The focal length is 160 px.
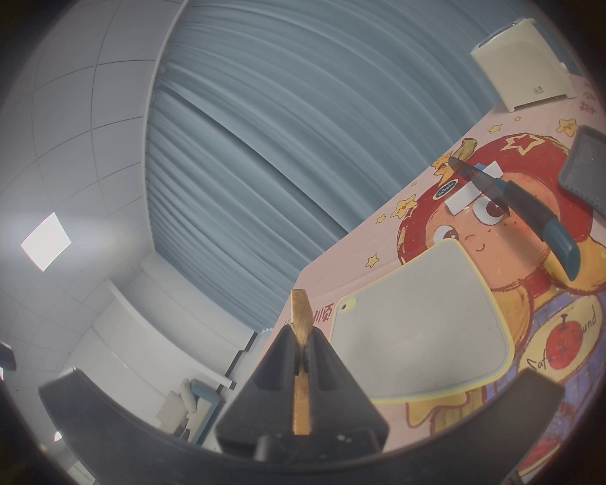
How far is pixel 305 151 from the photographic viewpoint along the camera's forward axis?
0.885 meters

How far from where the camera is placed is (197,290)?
293.0cm

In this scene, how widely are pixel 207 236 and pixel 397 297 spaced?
1.962 m

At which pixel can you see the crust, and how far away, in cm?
[303, 316], 9.4 cm

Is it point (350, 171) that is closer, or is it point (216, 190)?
point (350, 171)

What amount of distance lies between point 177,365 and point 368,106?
13.667 feet

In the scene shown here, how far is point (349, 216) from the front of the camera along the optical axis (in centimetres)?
103.6

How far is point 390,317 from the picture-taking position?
0.199 m

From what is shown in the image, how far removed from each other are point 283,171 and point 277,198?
0.213 meters

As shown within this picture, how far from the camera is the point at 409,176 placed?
78.5cm

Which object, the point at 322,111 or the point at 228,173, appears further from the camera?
the point at 228,173

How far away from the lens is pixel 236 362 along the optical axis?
9.137ft

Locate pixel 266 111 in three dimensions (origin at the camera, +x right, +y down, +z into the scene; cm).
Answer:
(-22.0, -79.9, 82.1)

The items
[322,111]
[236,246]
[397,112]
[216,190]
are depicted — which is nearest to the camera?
[397,112]

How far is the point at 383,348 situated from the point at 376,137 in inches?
36.85

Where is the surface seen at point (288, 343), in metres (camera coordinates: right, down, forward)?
(-0.007, 0.050, 0.074)

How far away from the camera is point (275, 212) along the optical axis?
1214 mm

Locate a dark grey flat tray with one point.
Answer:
(587, 168)

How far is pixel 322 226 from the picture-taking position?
3.711 ft
